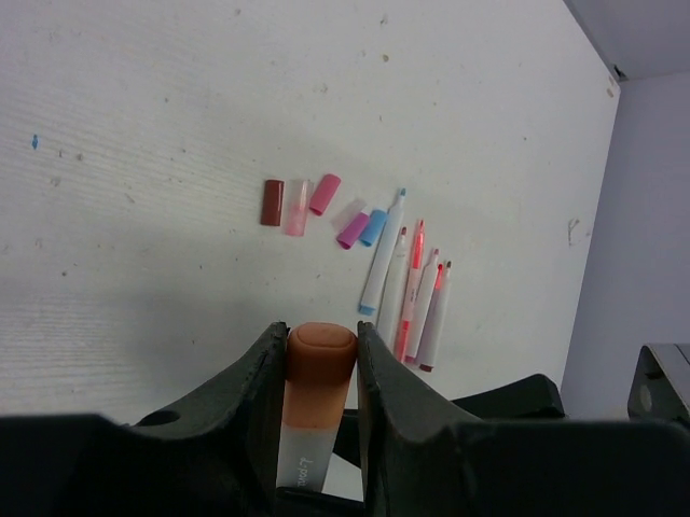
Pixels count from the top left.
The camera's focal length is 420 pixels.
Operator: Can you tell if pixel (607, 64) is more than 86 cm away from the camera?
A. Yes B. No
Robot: B. No
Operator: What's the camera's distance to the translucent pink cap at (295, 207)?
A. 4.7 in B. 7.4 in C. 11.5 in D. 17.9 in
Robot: C. 11.5 in
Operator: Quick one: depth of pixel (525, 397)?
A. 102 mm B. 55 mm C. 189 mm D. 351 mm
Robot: C. 189 mm
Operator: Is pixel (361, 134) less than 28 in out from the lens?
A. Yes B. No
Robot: A. Yes
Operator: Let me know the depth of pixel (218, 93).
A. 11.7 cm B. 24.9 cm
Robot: B. 24.9 cm
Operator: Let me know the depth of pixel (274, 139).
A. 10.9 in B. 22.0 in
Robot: A. 10.9 in
